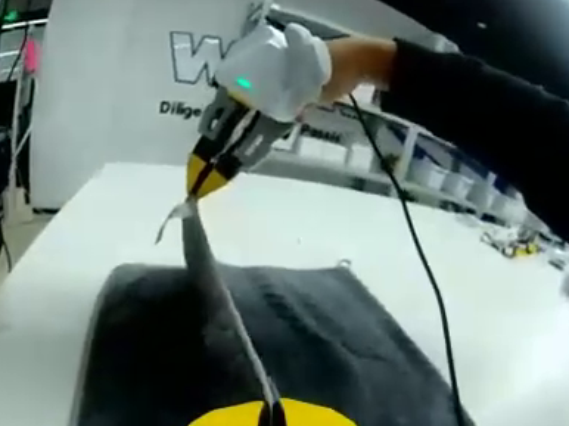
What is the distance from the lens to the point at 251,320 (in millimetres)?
324

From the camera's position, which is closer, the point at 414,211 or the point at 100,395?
the point at 100,395

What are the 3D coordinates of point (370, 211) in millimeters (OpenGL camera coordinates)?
(289, 10, -1028)

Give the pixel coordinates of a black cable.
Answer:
(447, 338)

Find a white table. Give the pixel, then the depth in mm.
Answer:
(25, 354), 192 mm

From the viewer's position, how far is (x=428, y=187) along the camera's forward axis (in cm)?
310.9

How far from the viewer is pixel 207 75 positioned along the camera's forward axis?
2.503 meters

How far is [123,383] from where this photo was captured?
0.655 feet

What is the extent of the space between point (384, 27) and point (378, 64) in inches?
130.52

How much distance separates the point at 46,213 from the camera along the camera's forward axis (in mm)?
2171

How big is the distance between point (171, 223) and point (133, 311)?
0.285m

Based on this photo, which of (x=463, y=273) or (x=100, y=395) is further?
(x=463, y=273)

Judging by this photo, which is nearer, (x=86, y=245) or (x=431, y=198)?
(x=86, y=245)

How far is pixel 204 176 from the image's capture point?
312mm

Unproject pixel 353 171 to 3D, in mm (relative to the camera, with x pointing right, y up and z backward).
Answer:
(612, 380, -2754)

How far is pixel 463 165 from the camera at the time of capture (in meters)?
3.797

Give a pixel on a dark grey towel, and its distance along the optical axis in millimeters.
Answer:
(277, 347), 293 millimeters

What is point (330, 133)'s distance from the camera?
3.091 m

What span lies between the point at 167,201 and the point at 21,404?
0.564m

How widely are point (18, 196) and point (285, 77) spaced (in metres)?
2.754
